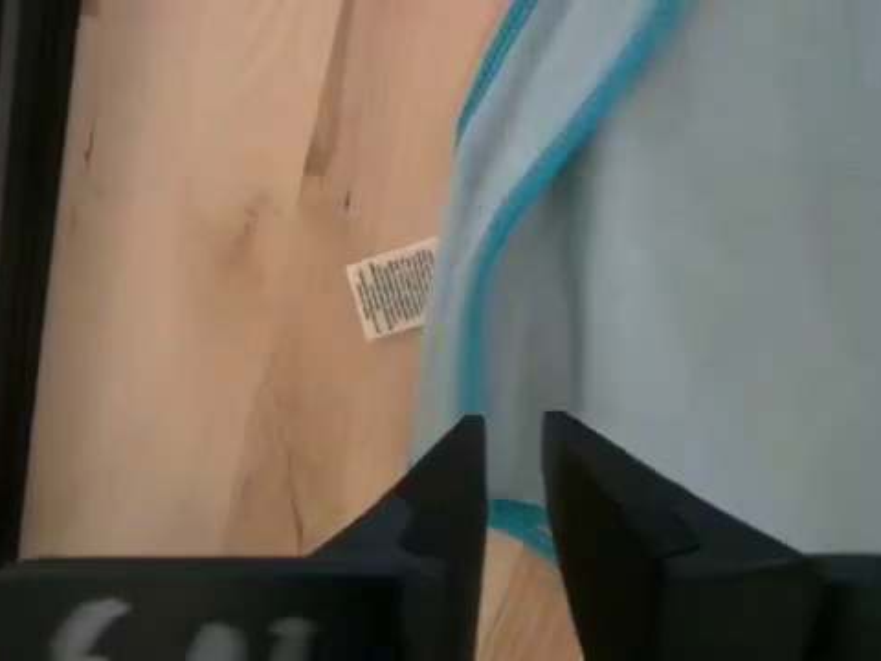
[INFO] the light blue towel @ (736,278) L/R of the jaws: Right.
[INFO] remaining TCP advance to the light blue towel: 50 mm.
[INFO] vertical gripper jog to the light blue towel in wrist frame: Up 18 mm.
